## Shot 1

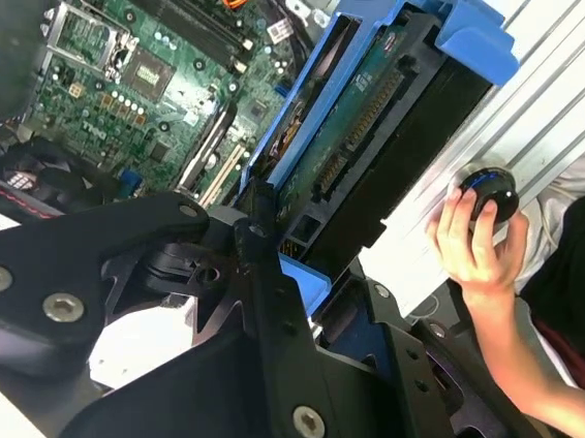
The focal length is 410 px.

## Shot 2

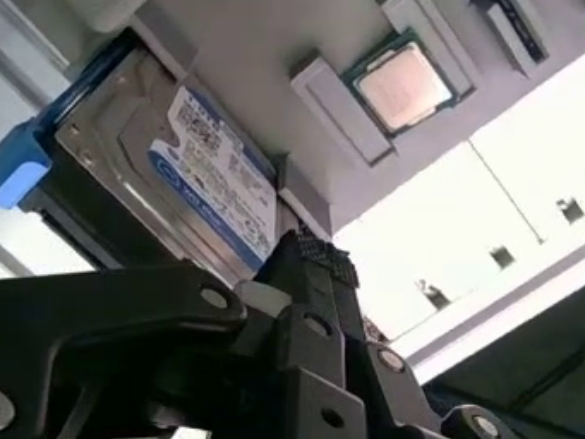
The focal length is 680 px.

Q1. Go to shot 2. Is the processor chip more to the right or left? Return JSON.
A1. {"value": "right"}

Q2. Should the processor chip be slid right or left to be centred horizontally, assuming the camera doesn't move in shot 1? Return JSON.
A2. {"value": "right"}

